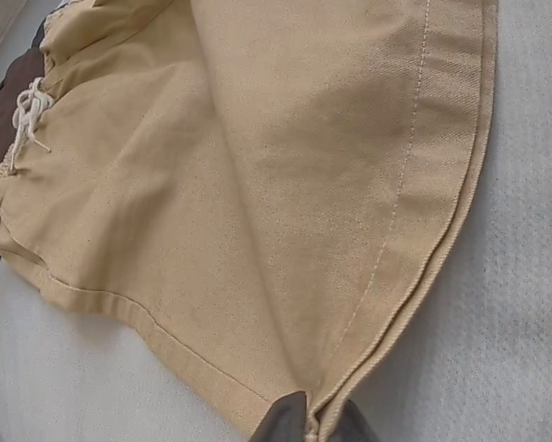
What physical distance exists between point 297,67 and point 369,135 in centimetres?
3.9

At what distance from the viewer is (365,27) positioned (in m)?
0.11

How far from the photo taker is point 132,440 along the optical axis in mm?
148

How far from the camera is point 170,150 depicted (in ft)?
0.57

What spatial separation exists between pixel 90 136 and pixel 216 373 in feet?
0.66

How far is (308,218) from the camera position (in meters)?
0.11

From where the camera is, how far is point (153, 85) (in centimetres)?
20.9

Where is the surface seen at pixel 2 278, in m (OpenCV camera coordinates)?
(-0.328, 0.070, 0.373)

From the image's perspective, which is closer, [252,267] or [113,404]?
[252,267]

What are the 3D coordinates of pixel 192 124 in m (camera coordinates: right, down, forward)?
(-0.042, -0.047, 0.173)

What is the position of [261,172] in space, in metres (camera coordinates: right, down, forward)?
(-0.005, -0.016, 0.115)

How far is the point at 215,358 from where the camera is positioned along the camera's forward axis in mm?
130

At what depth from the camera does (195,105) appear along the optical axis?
174mm

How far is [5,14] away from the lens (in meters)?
0.76

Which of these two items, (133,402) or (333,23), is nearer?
(333,23)

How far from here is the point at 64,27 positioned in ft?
0.92

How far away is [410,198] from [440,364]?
4.5cm

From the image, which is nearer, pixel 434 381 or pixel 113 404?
pixel 434 381

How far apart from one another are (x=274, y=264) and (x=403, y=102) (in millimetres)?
62

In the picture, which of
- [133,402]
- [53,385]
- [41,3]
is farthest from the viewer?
[41,3]

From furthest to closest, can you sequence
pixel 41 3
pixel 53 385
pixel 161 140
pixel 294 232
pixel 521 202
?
pixel 41 3 → pixel 53 385 → pixel 161 140 → pixel 294 232 → pixel 521 202

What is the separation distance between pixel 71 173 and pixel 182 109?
12.7 cm

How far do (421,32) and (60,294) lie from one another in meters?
0.22
